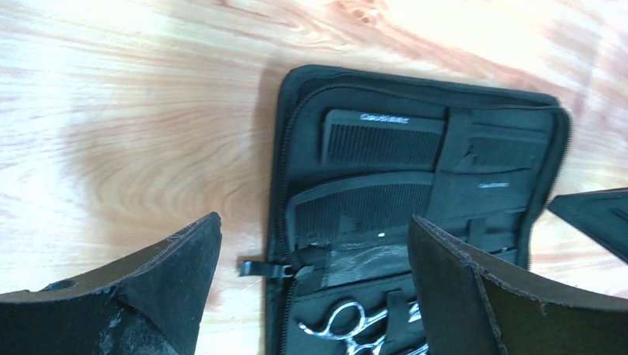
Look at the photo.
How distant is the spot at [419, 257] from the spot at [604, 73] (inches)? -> approx. 12 inches
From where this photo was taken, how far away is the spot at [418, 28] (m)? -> approx. 0.20 metres
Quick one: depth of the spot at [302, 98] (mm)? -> approx. 162 millimetres
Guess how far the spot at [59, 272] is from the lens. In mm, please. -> approx. 139 millimetres
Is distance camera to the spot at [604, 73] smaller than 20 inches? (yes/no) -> yes
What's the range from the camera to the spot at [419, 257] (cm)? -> approx. 13 centimetres
